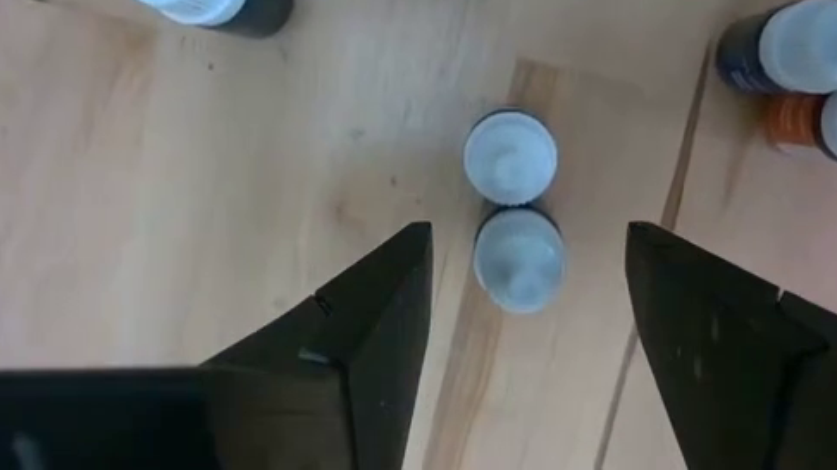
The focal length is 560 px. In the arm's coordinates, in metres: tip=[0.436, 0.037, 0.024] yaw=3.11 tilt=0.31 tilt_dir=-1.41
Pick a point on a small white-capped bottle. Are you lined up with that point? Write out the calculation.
Small white-capped bottle: pixel (519, 255)
Spot straight below the gripper: (542, 255)
Error right in the image ≈ -0.004 m
Error up in the image ≈ 0.002 m
Image right, in the arm's axes = (cos(yaw), sin(yaw)) = (cos(3.11), sin(3.11)) = (-1.000, 0.032)
Image up, in the arm's axes = (-sin(yaw), cos(yaw)) = (-0.032, -1.000)
Move = error right · image right + error up · image up = -0.004 · (-1.000, 0.032) + 0.002 · (-0.032, -1.000) = (0.004, -0.002) m
New position = tip + move = (0.436, 0.037) + (0.004, -0.002) = (0.440, 0.035) m
Distance to move = √(0.004² + (-0.002)²) = 0.004 m
Lined up (within 0.02 m)? 0.004 < 0.02, so yes
